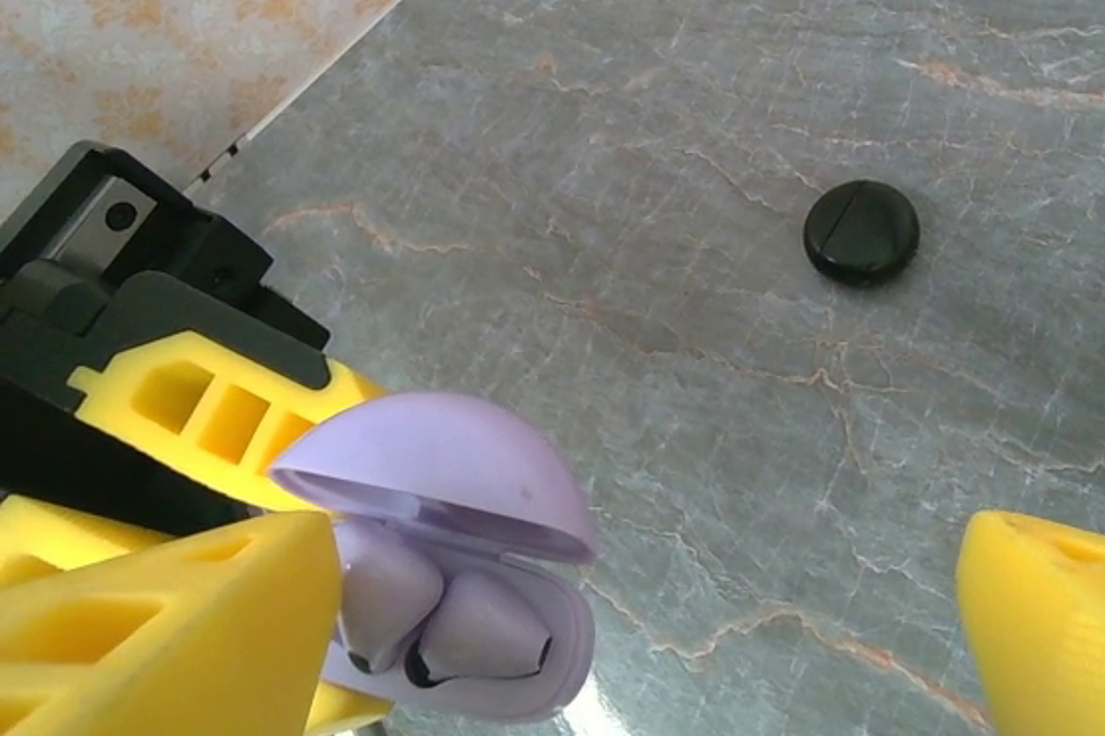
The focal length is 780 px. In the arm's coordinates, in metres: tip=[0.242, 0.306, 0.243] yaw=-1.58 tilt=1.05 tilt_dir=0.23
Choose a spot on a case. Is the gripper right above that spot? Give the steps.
Case: pixel (478, 689)
Where the gripper would land: (894, 659)
Offset right in the picture ≈ -0.029 m
Offset up in the picture ≈ -0.014 m
Picture right, in the arm's axes = (cos(yaw), sin(yaw)) = (cos(-1.58), sin(-1.58)) = (-0.009, -1.000)
Picture up, in the arm's axes = (-sin(yaw), cos(yaw)) = (1.000, -0.009)
Move = offset right × picture right + offset up × picture up = -0.029 × (-0.009, -1.000) + (-0.014) × (1.000, -0.009) = (-0.014, 0.029) m
Goal = tip + move = (0.242, 0.306) + (-0.014, 0.029) = (0.228, 0.335) m
Length of the move = √((-0.014)² + 0.029²) = 0.032 m
Lined up (within 0.02 m)? 0.032 ≥ 0.02, so no
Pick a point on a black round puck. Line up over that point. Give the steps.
Black round puck: pixel (863, 231)
Where the gripper would land: (894, 659)
Offset right in the picture ≈ 0.016 m (measured parallel to the ground, though from here the point appears left of the landing spot)
Offset up in the picture ≈ 0.162 m
Picture right, in the arm's axes = (cos(yaw), sin(yaw)) = (cos(-1.58), sin(-1.58)) = (-0.009, -1.000)
Picture up, in the arm's axes = (-sin(yaw), cos(yaw)) = (1.000, -0.009)
Move = offset right × picture right + offset up × picture up = 0.016 × (-0.009, -1.000) + 0.162 × (1.000, -0.009) = (0.162, -0.017) m
Goal = tip + move = (0.242, 0.306) + (0.162, -0.017) = (0.404, 0.289) m
Length of the move = √(0.162² + (-0.017)²) = 0.163 m
Already lined up (within 0.02 m)? 0.163 ≥ 0.02, so no
